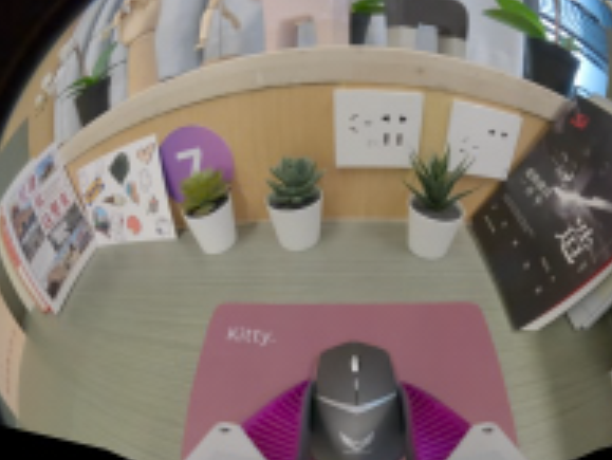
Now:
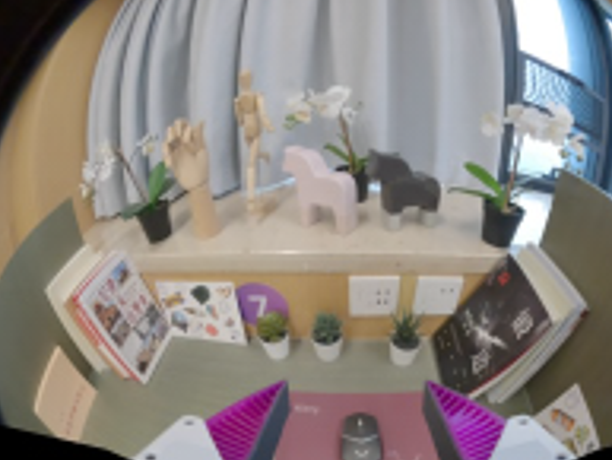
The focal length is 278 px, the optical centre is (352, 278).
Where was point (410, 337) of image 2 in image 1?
[443, 202]
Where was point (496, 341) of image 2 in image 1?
[597, 202]
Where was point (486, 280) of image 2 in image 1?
[553, 128]
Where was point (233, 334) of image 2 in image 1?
[158, 225]
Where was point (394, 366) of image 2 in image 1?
[417, 258]
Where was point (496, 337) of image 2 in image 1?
[595, 198]
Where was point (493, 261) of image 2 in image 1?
[557, 103]
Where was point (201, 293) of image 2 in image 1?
[120, 166]
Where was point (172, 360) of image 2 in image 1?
[88, 275]
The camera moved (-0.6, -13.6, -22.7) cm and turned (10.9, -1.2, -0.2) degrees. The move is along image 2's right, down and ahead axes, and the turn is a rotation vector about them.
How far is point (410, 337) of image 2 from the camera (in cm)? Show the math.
In image 1: (443, 202)
Lens distortion: too large to triangulate
Depth ≈ 50.2 cm
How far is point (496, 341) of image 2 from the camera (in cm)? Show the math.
In image 1: (597, 202)
Lens distortion: too large to triangulate
Depth ≈ 39.9 cm
